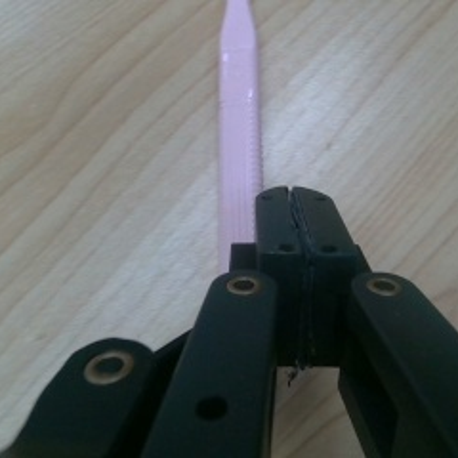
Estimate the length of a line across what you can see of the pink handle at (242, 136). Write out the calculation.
Physical size ~ 1.2 cm
Edge pixels: (220, 136), (260, 136)
Apparent size = 260 - 220 = 40 px
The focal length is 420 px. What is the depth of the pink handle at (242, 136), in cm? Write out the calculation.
Distance = focal length * physical size / apparent size = 420 * 1.2 / 40 = 12.6 cm
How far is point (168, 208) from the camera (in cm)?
12.1
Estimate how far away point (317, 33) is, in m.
0.14
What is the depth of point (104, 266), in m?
0.12
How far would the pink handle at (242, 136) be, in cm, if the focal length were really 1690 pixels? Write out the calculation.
Distance = focal length * physical size / apparent size = 1690 * 1.2 / 40 = 50.7 cm
